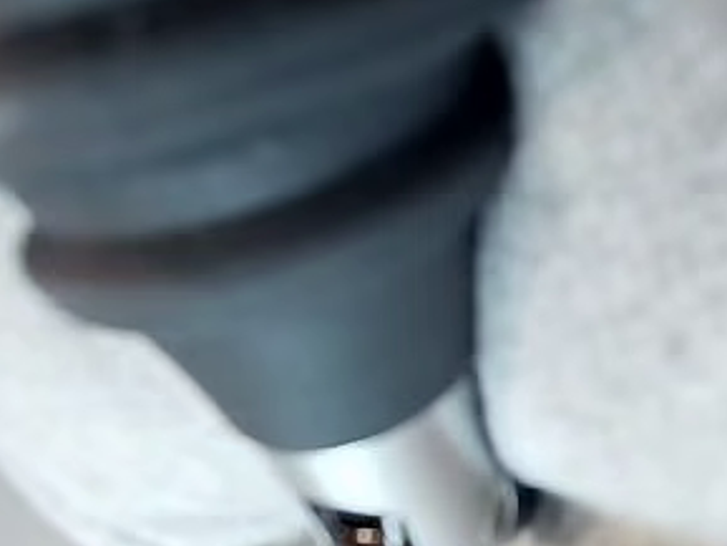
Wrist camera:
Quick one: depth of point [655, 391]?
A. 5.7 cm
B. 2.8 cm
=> A. 5.7 cm
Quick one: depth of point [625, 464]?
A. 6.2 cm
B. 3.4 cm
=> A. 6.2 cm
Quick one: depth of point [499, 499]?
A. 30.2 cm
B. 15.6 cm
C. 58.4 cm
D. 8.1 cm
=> D. 8.1 cm
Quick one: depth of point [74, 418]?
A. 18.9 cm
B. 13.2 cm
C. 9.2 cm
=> C. 9.2 cm
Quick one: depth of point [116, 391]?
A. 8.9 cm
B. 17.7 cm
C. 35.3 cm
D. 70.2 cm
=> A. 8.9 cm
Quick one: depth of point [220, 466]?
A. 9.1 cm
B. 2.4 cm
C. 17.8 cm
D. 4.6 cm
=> A. 9.1 cm
